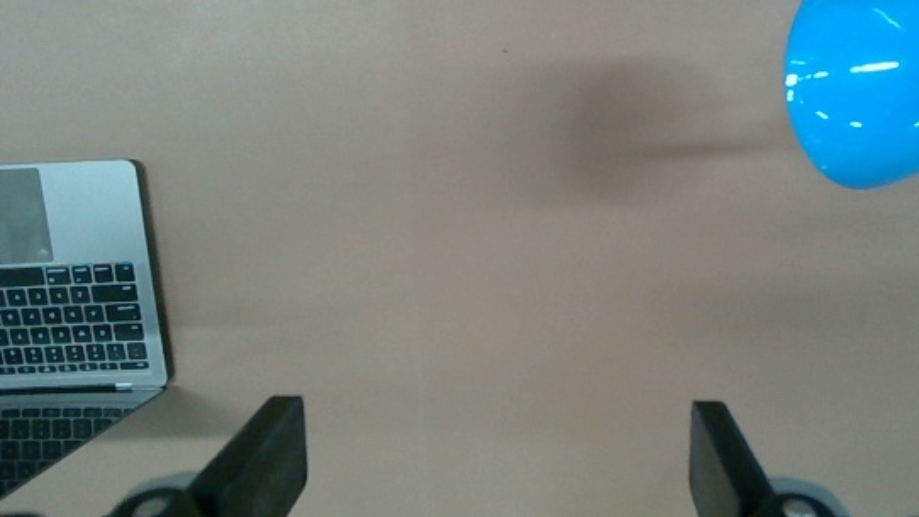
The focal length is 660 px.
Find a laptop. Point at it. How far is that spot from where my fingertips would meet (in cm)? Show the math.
Where the fingertips would meet: at (503, 414), depth ≈ 16.4 cm
Laptop: at (85, 350), depth ≈ 59.2 cm
Forward = object depth - fingertip depth = 59.2 - 16.4 = 42.8 cm
Right of the fingertips ≈ -40.9 cm
Down from the fingertips ≈ 9.9 cm
Distance = √(forward² + right² + down²) = √(42.8² + (-40.9)² + 9.9²) = 60.0 cm
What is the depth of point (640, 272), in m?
0.59
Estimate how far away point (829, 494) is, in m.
0.62
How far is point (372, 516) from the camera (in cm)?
62.3
